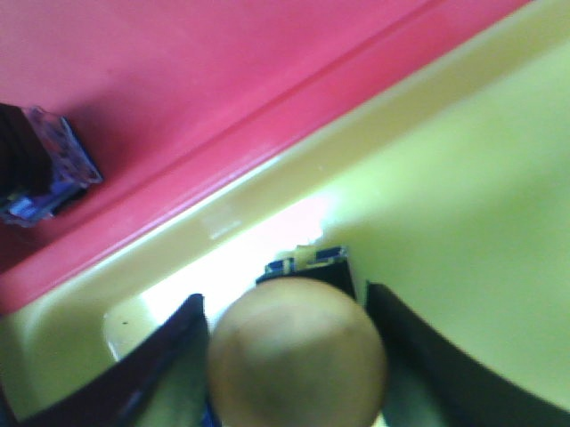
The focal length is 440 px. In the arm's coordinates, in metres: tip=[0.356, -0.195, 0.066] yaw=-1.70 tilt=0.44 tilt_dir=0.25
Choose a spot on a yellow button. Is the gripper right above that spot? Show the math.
Yellow button: pixel (299, 356)
Spot straight below the gripper: (293, 323)
Error right in the picture ≈ 0.005 m
Error up in the picture ≈ -0.001 m
Picture right, in the arm's axes = (cos(yaw), sin(yaw)) = (cos(-1.70), sin(-1.70)) = (-0.129, -0.992)
Picture up, in the arm's axes = (-sin(yaw), cos(yaw)) = (0.992, -0.129)
Move = error right × picture right + error up × picture up = 0.005 × (-0.129, -0.992) + (-0.001) × (0.992, -0.129) = (-0.002, -0.005) m
Goal = tip + move = (0.356, -0.195) + (-0.002, -0.005) = (0.354, -0.200) m
Distance to move = √((-0.002)² + (-0.005)²) = 0.005 m
Lined up (within 0.02 m)? 0.005 < 0.02, so yes
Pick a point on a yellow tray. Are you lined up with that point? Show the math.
Yellow tray: pixel (463, 178)
Spot straight below the gripper: (293, 323)
Error right in the picture ≈ 0.054 m
Error up in the picture ≈ 0.040 m
Picture right, in the arm's axes = (cos(yaw), sin(yaw)) = (cos(-1.70), sin(-1.70)) = (-0.129, -0.992)
Picture up, in the arm's axes = (-sin(yaw), cos(yaw)) = (0.992, -0.129)
Move = error right × picture right + error up × picture up = 0.054 × (-0.129, -0.992) + 0.040 × (0.992, -0.129) = (0.033, -0.059) m
Goal = tip + move = (0.356, -0.195) + (0.033, -0.059) = (0.389, -0.254) m
Distance to move = √(0.033² + (-0.059)²) = 0.068 m
Lined up (within 0.02 m)? 0.068 ≥ 0.02, so no
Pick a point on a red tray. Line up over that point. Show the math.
Red tray: pixel (178, 80)
Spot straight below the gripper: (293, 323)
Error right in the picture ≈ -0.052 m
Error up in the picture ≈ 0.085 m
Picture right, in the arm's axes = (cos(yaw), sin(yaw)) = (cos(-1.70), sin(-1.70)) = (-0.129, -0.992)
Picture up, in the arm's axes = (-sin(yaw), cos(yaw)) = (0.992, -0.129)
Move = error right × picture right + error up × picture up = -0.052 × (-0.129, -0.992) + 0.085 × (0.992, -0.129) = (0.091, 0.041) m
Goal = tip + move = (0.356, -0.195) + (0.091, 0.041) = (0.447, -0.154) m
Distance to move = √(0.091² + 0.041²) = 0.100 m
Lined up before the move (within 0.02 m)? 0.100 ≥ 0.02, so no
